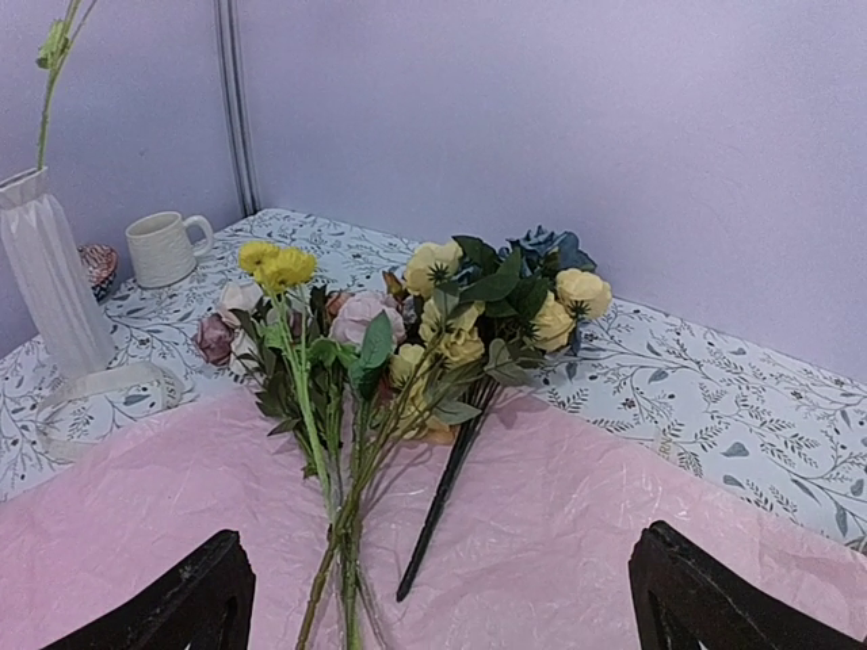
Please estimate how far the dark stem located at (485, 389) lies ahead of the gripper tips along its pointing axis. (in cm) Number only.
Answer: 27.6
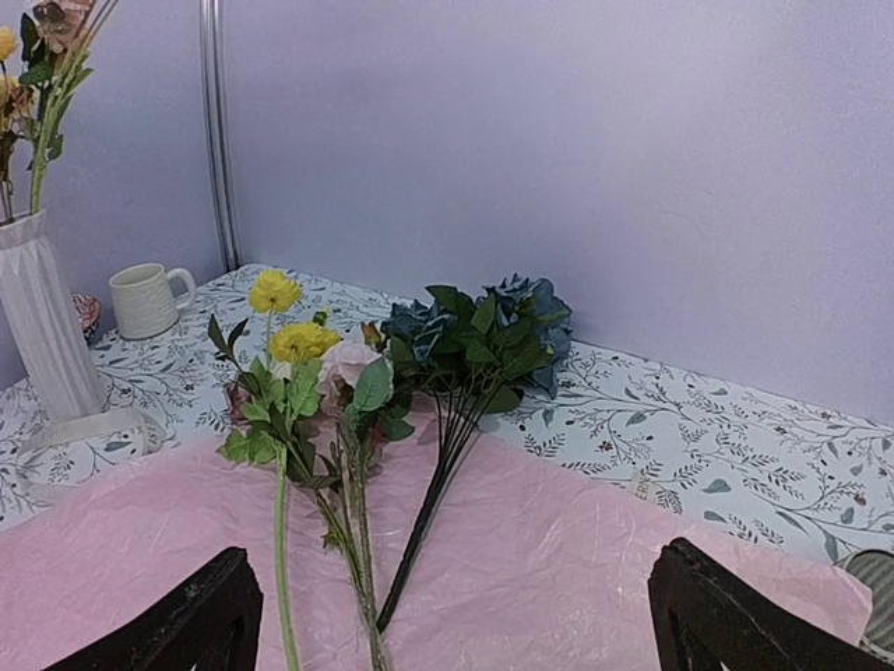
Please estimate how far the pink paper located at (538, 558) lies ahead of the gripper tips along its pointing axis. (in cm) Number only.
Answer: 15.2
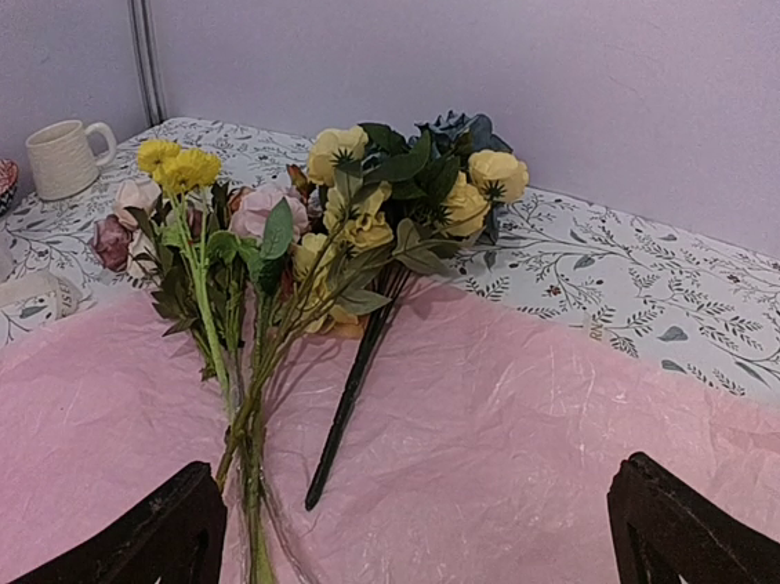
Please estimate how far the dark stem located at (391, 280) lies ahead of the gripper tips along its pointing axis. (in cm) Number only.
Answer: 27.1
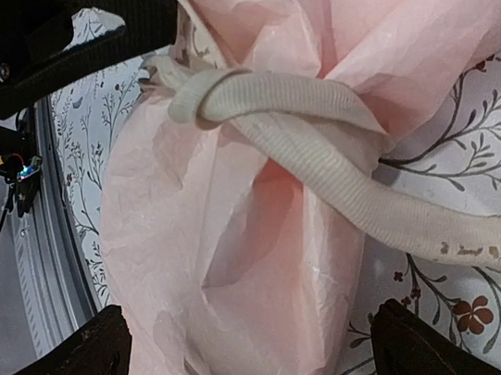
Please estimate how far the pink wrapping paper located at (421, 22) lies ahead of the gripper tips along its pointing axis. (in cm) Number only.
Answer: 1.5
